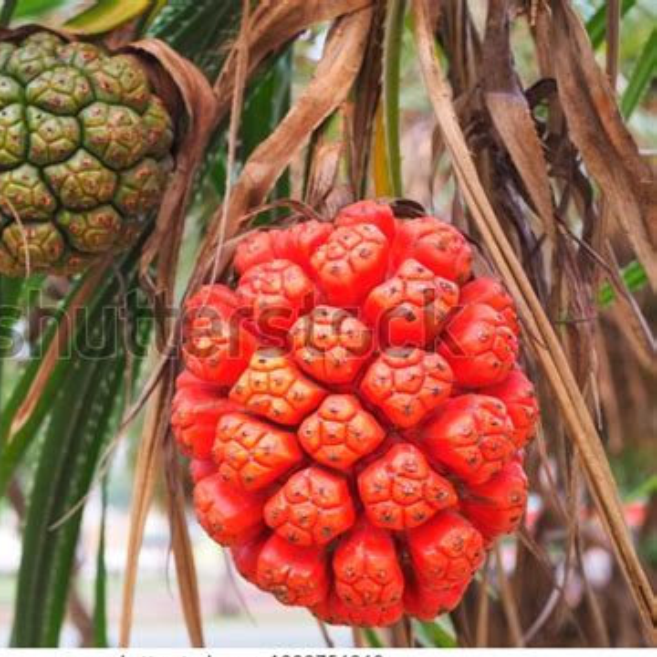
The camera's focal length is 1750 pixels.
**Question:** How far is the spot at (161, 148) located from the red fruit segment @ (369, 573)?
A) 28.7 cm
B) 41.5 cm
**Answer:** A)

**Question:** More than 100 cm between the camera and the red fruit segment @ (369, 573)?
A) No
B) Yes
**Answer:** A)

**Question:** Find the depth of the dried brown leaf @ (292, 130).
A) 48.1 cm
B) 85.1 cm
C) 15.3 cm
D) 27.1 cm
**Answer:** B)

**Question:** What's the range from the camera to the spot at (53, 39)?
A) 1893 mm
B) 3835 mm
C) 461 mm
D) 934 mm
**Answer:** D)

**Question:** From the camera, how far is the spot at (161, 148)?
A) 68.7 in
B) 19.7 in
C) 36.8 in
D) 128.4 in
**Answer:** C)

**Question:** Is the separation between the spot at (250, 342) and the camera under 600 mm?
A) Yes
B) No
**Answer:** B)

